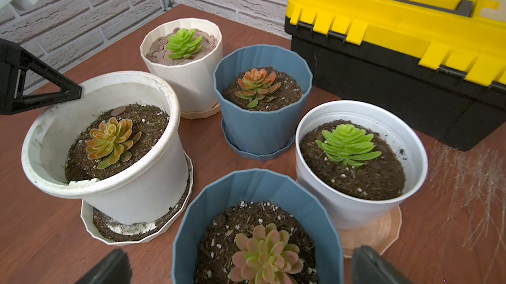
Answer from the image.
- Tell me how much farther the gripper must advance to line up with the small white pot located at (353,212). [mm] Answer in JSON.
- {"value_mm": 110}
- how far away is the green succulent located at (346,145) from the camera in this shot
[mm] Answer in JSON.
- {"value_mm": 265}
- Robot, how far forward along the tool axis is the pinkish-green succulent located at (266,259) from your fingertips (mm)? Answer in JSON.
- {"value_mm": 71}
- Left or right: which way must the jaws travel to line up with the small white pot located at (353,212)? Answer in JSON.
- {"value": "right"}
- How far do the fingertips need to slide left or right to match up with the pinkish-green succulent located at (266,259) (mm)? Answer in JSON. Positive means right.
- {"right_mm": 20}
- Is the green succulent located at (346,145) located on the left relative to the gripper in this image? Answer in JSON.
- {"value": false}
